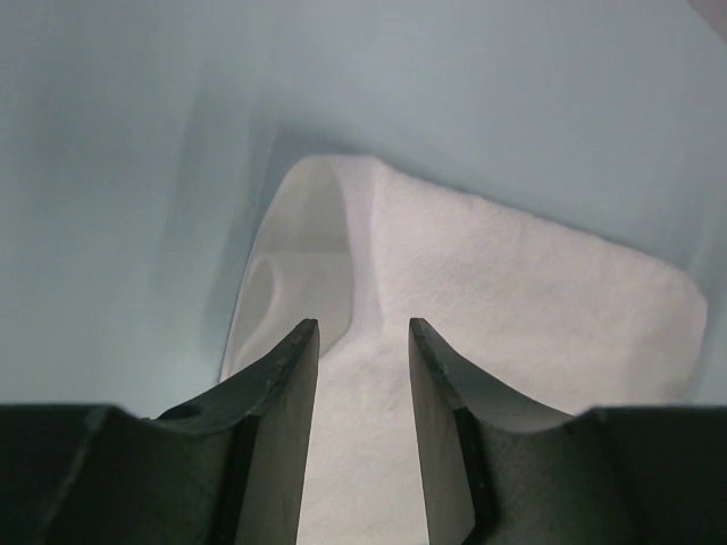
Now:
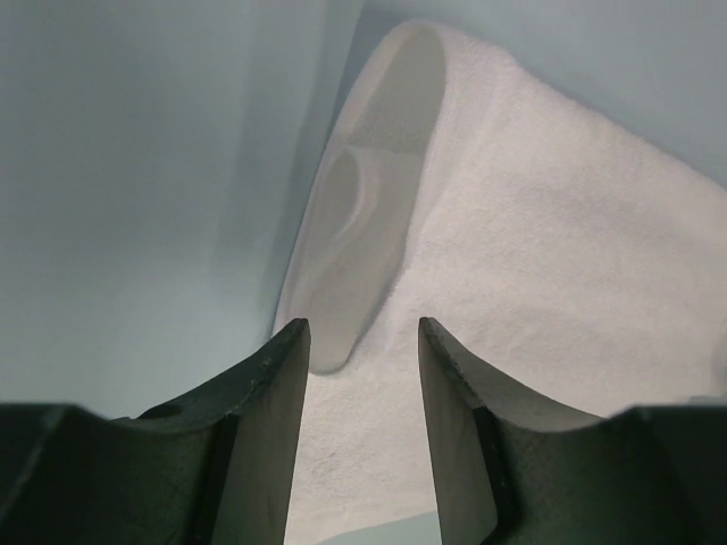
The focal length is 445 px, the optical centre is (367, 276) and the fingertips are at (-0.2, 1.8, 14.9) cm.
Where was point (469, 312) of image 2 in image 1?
[388, 362]
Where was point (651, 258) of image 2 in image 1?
[548, 303]
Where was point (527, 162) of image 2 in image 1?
[418, 237]
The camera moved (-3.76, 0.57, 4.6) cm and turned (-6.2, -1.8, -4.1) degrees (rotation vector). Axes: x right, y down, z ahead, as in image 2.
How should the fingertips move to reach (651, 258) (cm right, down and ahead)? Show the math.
Same point in image 1: (548, 303)
Lens distortion: small
With the camera's turn undone = (548, 303) rotated by (6.2, 1.8, 4.1) degrees = (563, 268)
Disparity in x = 563 - 651 = -88 px
Pixels from centre = 563 - 367 = 196 px
Depth = (focal length × move right - pixels from centre × move ahead) / disparity = (445 × (-3.76) - 196 × 4.6) / (-88) = (-1673.2 - 901.6) / (-88) = -2574.8 / (-88) = 29.3 cm
Right of the camera ≈ 19.0 cm
Down from the camera ≈ -1.2 cm
Offset = (right, down, depth) - fingertips = (19.0, -1.2, 29.3) - (-0.2, 1.8, 14.9) = (19.2, -3.0, 14.4) cm
Is that point where the fingertips would close? no
